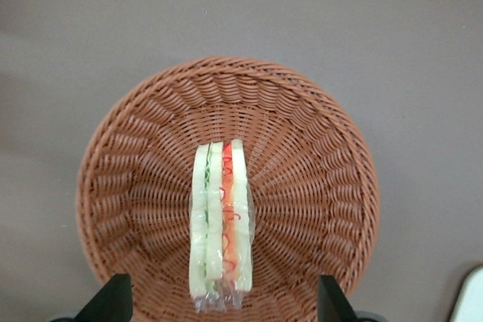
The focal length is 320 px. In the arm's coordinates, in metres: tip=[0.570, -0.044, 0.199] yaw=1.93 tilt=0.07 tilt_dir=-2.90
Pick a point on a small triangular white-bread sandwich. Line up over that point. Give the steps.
Small triangular white-bread sandwich: pixel (217, 230)
Going straight down, the gripper lands at: (234, 231)
Error right in the image ≈ -0.014 m
Error up in the image ≈ 0.001 m
Image right, in the arm's axes = (cos(yaw), sin(yaw)) = (cos(1.93), sin(1.93)) = (-0.352, 0.936)
Image up, in the arm's axes = (-sin(yaw), cos(yaw)) = (-0.936, -0.352)
Move = error right × image right + error up × image up = -0.014 × (-0.352, 0.936) + 0.001 × (-0.936, -0.352) = (0.004, -0.013) m
New position = tip + move = (0.570, -0.044) + (0.004, -0.013) = (0.574, -0.057) m
Length of the move = √(0.004² + (-0.013)²) = 0.014 m
Lined up to begin with (within 0.02 m)? 0.014 < 0.02, so yes
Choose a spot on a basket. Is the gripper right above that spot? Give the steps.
Basket: pixel (314, 191)
Going straight down, the gripper lands at: (234, 231)
Error right in the image ≈ 0.084 m
Error up in the image ≈ 0.019 m
Image right, in the arm's axes = (cos(yaw), sin(yaw)) = (cos(1.93), sin(1.93)) = (-0.352, 0.936)
Image up, in the arm's axes = (-sin(yaw), cos(yaw)) = (-0.936, -0.352)
Move = error right × image right + error up × image up = 0.084 × (-0.352, 0.936) + 0.019 × (-0.936, -0.352) = (-0.047, 0.072) m
New position = tip + move = (0.570, -0.044) + (-0.047, 0.072) = (0.523, 0.028) m
Length of the move = √((-0.047)² + 0.072²) = 0.086 m
Lined up (within 0.02 m)? 0.086 ≥ 0.02, so no
